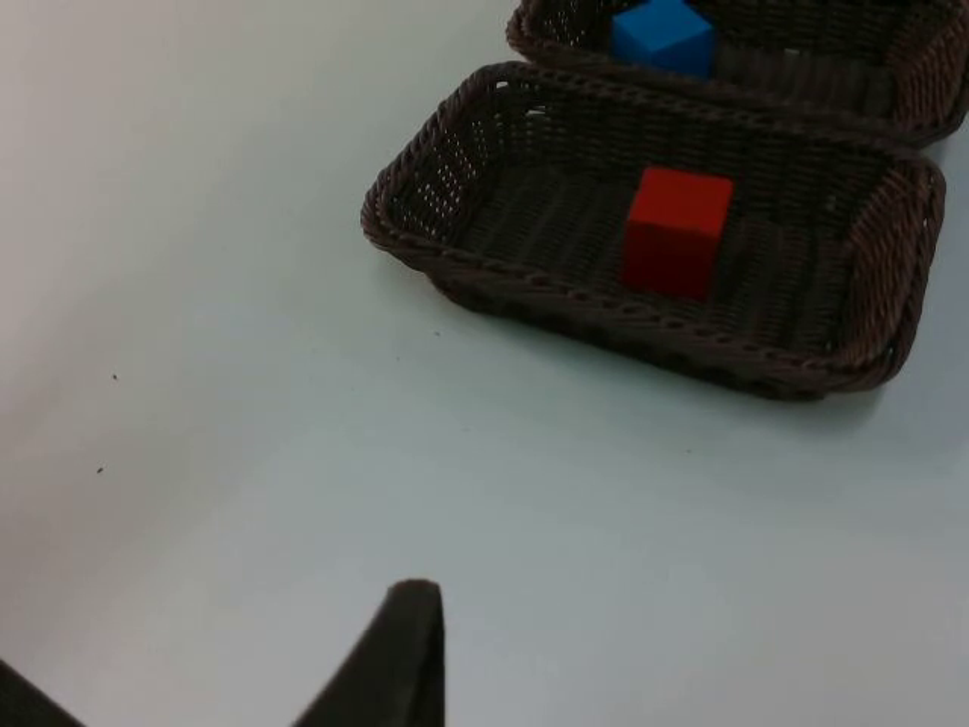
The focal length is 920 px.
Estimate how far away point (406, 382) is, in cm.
50.7
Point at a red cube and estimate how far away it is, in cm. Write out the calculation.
Pixel: (677, 229)
Edge pixels: (659, 293), (687, 172)
Size in the image = sqrt((687 - 659)^2 + (293 - 172)^2) = 124 px
Physical size ≈ 6.8 cm
Distance = focal length * physical size / size in the image = 920 * 6.8 / 124 = 50.5 cm
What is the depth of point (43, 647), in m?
0.41
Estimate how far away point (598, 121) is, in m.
0.58
